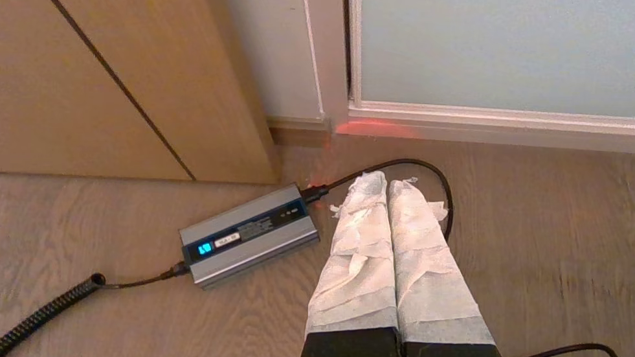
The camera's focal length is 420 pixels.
1. Tell me the width of the grey charger box in the real world.
Around 11.2 centimeters.
2. Next: overall length of the grey charger box.
Around 22.6 centimeters.
3. How much distance separates the camera from the grey charger box?
Around 74.2 centimeters.
